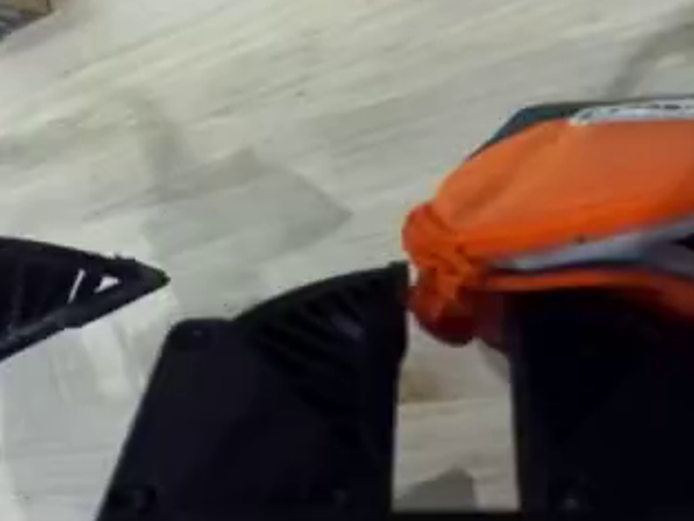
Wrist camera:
Prompt: Depth estimate for the spot at pixel 504,249, please. Tell me briefly.
Response: The spot at pixel 504,249 sits about 0.176 meters away.

Prompt: Tell me the distance from the viewpoint to the spot at pixel 668,21. Tell me briefly.
Response: The spot at pixel 668,21 sits about 0.228 meters away.

Prompt: Can you tell how far the spot at pixel 191,160 is from the camera? Tell me briefly.
Response: I'd say 0.330 meters.

Prompt: How far does the camera sit from the spot at pixel 661,269? Tell me briefly.
Response: The spot at pixel 661,269 sits about 0.168 meters away.

